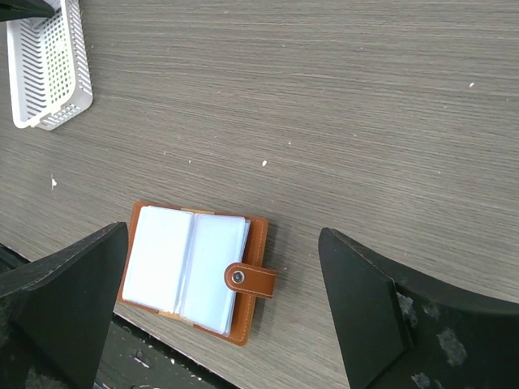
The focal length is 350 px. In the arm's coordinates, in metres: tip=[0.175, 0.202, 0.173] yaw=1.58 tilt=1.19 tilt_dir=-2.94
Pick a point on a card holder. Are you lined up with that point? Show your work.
Card holder: at (249, 279)
Where the gripper would land, going straight down: (308, 263)
Error right in the image: about -0.035 m
Error up in the image: about -0.014 m
Image right, in the arm's axes = (cos(yaw), sin(yaw)) = (cos(1.58), sin(1.58)) = (-0.009, 1.000)
Image up, in the arm's axes = (-sin(yaw), cos(yaw)) = (-1.000, -0.009)
Move = error right * image right + error up * image up = -0.035 * (-0.009, 1.000) + (-0.014) * (-1.000, -0.009) = (0.014, -0.035) m
Goal = tip + move = (0.175, 0.202) + (0.014, -0.035) = (0.189, 0.167) m
Length of the move = sqrt(0.014^2 + (-0.035)^2) = 0.038 m
Lined up (within 0.02 m)? 0.038 >= 0.02, so no
